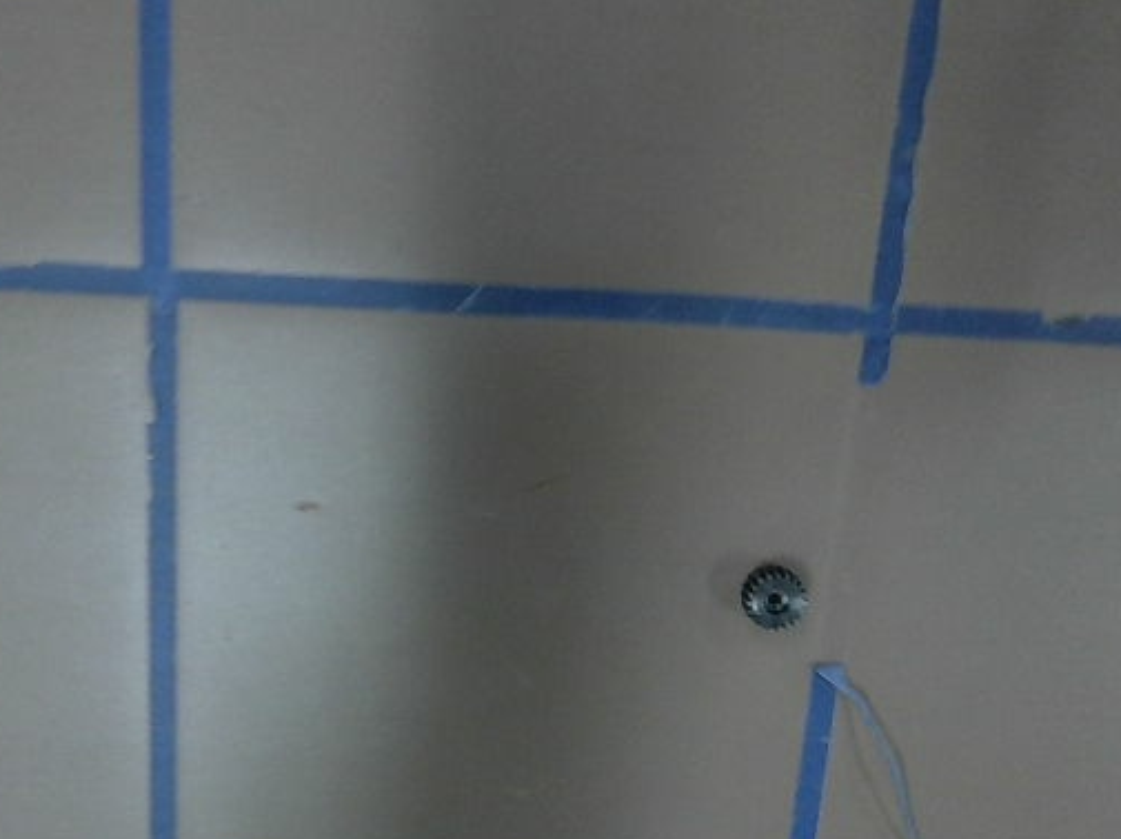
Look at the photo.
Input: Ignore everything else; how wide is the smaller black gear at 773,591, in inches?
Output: 1.0 inches
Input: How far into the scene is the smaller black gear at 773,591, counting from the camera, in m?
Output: 0.363 metres
